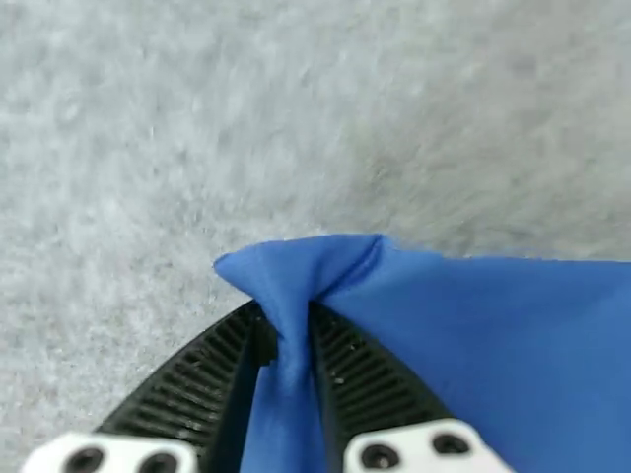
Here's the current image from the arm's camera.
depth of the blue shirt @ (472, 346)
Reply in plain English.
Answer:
Estimated at 6.4 inches.
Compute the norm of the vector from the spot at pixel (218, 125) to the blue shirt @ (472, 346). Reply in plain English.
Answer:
The distance is about 5.0 inches.
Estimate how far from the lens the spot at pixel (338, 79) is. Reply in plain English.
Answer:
It's roughly 6.9 inches from the lens.
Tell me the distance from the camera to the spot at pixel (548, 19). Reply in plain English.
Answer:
The depth is 6.9 inches.
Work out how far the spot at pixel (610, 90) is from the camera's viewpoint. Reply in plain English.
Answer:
I'd say 7.2 inches.
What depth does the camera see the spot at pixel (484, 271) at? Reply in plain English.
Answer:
The depth is 6.4 inches.
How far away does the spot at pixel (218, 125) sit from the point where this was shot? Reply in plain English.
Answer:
7.0 inches.
